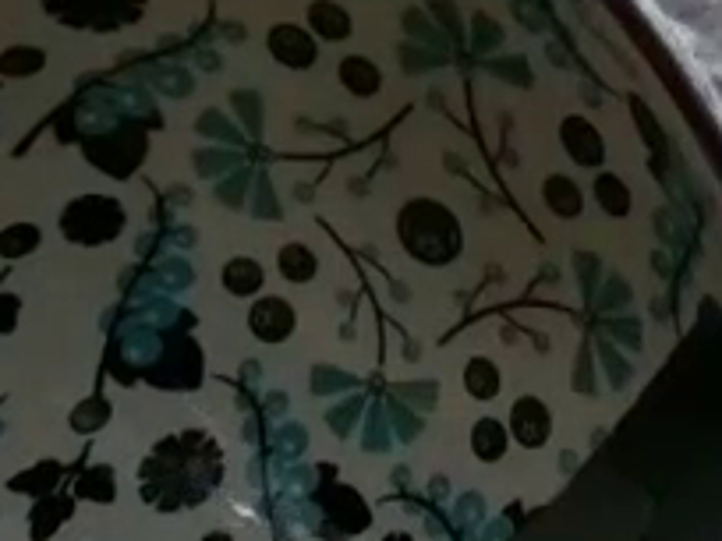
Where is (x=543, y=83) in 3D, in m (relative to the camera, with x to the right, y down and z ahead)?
(0.021, -0.022, 0.132)

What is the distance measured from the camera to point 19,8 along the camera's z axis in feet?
0.503

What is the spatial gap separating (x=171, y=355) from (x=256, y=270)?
0.017 m

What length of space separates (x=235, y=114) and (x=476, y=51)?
38 millimetres

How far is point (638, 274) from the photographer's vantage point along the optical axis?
0.433ft

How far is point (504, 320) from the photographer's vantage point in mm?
153

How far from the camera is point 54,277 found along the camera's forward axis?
171 mm

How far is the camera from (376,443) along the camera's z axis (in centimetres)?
16.6

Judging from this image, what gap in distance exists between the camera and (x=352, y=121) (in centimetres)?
15.5

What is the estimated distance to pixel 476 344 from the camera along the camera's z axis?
0.157 m

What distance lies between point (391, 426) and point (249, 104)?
48mm

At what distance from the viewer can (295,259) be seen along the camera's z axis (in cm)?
16.6

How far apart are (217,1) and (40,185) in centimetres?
3.6

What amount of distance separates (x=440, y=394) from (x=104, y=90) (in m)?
0.060

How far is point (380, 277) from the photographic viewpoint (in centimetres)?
16.2

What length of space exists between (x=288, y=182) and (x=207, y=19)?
0.080 feet

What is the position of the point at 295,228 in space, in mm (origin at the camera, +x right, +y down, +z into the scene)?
(-8, -6, 165)

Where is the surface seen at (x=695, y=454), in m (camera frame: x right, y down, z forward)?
(0.021, 0.012, 0.073)
